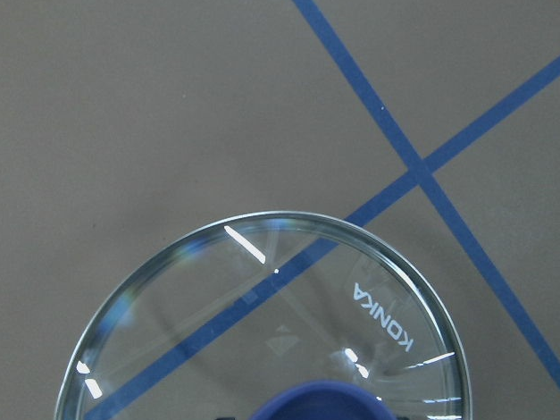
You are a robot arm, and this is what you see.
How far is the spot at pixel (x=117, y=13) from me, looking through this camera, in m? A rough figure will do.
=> 0.22 m
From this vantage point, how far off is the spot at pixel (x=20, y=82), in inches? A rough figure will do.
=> 9 in
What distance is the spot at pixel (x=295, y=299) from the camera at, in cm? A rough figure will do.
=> 23 cm
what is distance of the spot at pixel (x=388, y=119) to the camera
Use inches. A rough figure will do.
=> 9 in
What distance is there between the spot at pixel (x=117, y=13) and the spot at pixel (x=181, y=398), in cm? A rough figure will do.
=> 21 cm
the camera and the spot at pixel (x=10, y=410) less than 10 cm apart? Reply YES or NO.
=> NO
